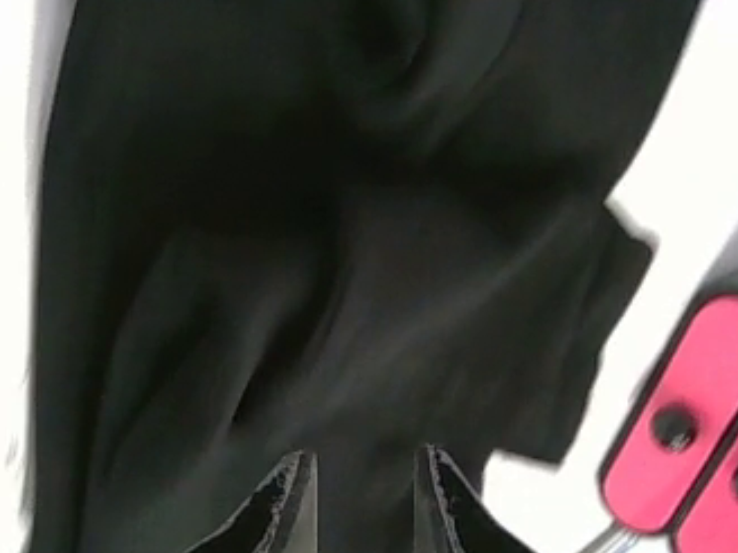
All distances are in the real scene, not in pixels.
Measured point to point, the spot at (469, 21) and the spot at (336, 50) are 2.7 centimeters apart.
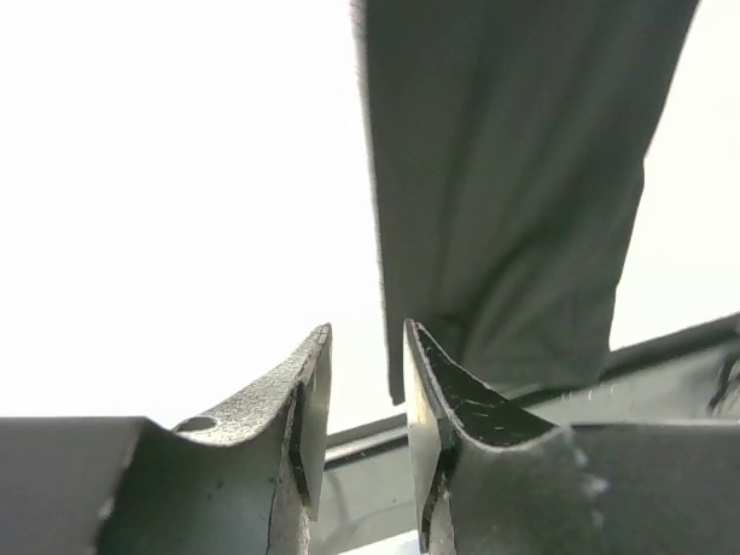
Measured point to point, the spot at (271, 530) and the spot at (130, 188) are 23.0 centimeters apart.
